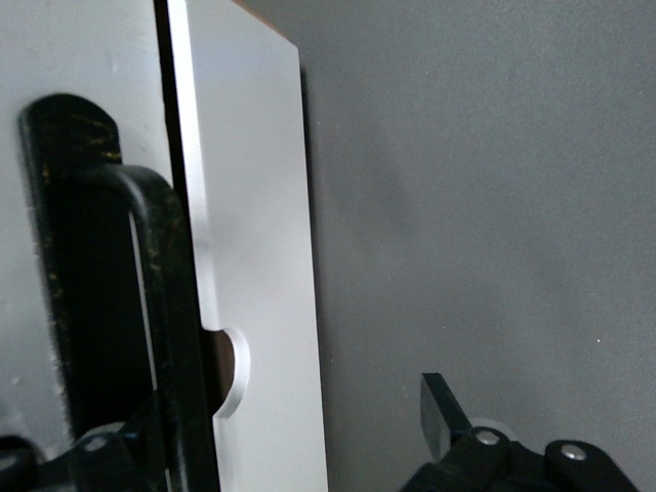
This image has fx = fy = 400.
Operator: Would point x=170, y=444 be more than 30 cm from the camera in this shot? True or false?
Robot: false
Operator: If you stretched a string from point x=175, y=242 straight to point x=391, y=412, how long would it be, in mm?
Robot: 211 mm
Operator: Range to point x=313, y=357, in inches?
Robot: 10.3 in
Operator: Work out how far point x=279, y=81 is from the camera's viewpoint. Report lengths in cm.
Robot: 22.0 cm
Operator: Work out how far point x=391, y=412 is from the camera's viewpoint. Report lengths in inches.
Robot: 10.7 in
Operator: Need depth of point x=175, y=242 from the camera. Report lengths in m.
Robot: 0.116 m
